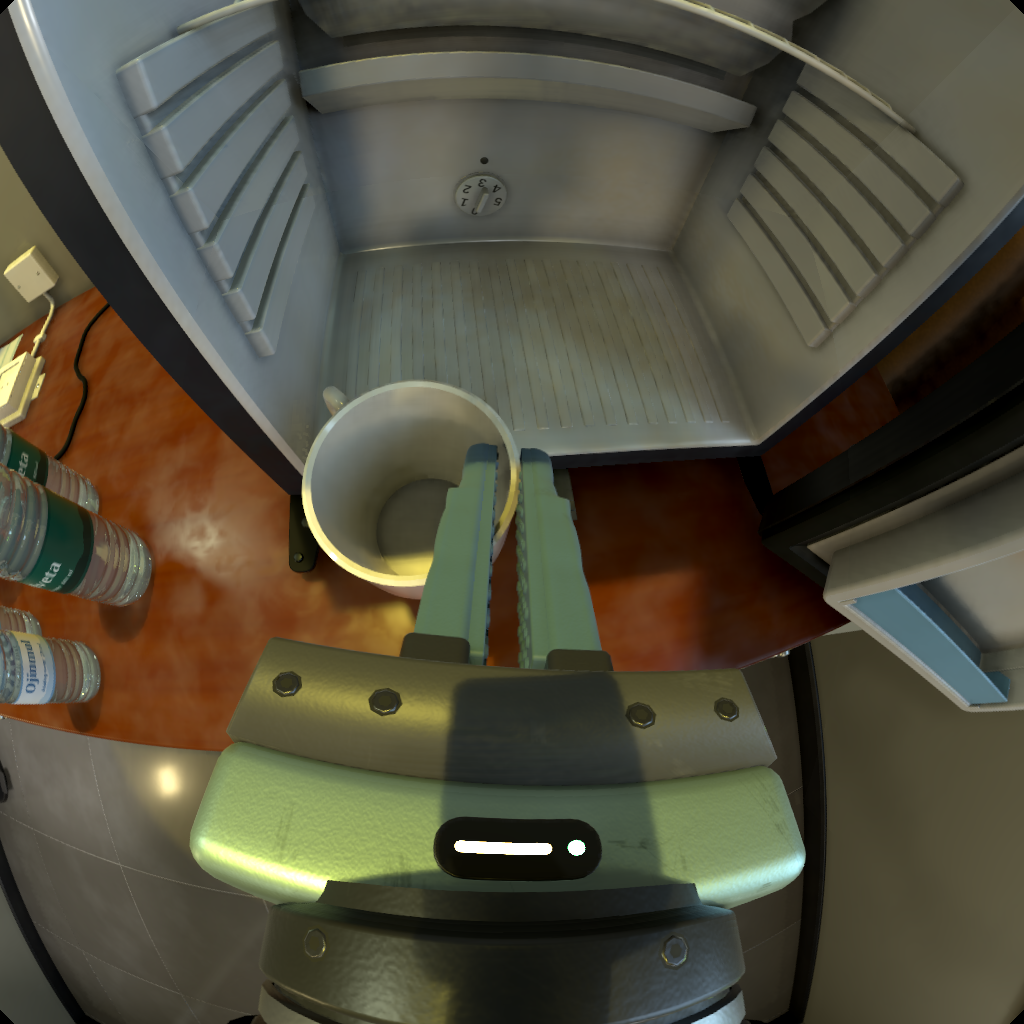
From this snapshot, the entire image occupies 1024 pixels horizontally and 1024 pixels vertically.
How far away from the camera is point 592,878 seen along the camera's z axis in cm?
3.5

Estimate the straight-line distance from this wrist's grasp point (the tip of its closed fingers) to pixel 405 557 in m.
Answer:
0.082

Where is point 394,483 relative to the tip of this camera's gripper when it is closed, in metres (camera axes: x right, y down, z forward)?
(-0.060, 0.003, 0.053)

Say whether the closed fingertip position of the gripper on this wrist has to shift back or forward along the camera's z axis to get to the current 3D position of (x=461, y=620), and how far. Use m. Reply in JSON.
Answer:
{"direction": "back", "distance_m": 0.084}

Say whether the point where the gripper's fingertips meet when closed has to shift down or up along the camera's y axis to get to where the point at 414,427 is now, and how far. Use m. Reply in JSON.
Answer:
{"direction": "up", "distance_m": 0.020}

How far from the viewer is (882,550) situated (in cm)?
19.9

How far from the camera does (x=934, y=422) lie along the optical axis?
0.140m

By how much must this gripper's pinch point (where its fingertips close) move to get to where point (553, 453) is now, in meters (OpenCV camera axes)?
(0.029, -0.020, 0.109)

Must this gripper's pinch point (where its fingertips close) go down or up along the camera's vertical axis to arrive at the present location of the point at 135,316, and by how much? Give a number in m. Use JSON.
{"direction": "up", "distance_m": 0.052}

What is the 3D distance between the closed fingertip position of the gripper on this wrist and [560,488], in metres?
0.140

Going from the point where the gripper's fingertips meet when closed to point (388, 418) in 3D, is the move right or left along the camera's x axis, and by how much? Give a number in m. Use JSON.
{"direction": "left", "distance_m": 0.051}

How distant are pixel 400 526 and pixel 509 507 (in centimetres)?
9.4

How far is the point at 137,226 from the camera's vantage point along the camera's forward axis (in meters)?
0.072

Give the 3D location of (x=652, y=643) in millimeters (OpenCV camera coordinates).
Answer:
(104, 97, 297)

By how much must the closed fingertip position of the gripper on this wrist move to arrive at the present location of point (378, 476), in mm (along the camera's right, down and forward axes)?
(-65, 0, 41)

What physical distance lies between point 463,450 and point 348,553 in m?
0.074

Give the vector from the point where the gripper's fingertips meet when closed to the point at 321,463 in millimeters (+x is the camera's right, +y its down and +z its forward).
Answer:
(-71, 0, -14)

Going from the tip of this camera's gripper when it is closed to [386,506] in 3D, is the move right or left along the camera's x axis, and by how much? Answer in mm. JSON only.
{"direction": "left", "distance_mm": 64}

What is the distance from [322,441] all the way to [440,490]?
0.281 ft

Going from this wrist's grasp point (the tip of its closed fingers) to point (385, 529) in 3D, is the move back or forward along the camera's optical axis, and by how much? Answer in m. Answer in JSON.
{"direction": "forward", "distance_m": 0.051}
